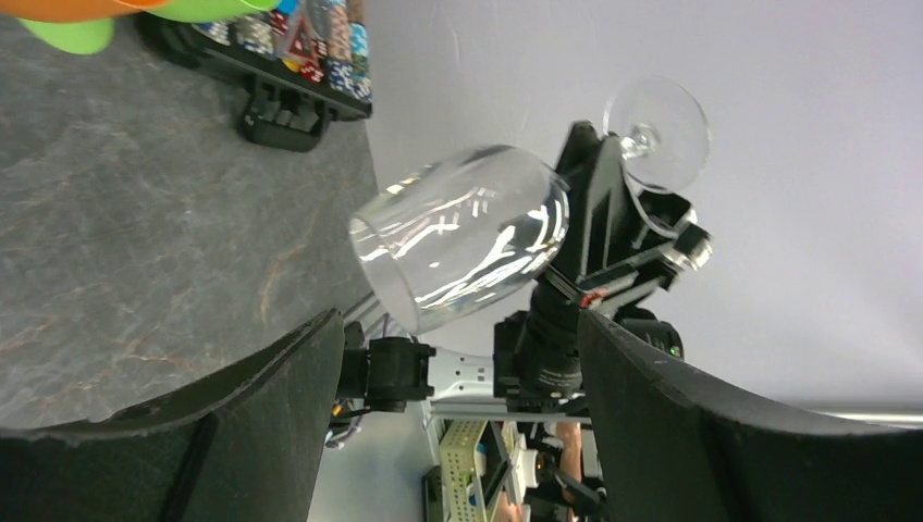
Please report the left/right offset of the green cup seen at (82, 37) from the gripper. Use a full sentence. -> The off-center distance of the green cup seen at (82, 37) from the gripper centerline is 29.0 cm to the left.
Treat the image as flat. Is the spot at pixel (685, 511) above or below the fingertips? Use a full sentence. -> In the image, the spot at pixel (685, 511) is below the fingertips.
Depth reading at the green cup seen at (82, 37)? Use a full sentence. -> From where the picture was taken, the green cup seen at (82, 37) is about 35.4 cm away.
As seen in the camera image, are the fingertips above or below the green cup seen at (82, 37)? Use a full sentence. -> In the camera image, the fingertips are below the green cup seen at (82, 37).
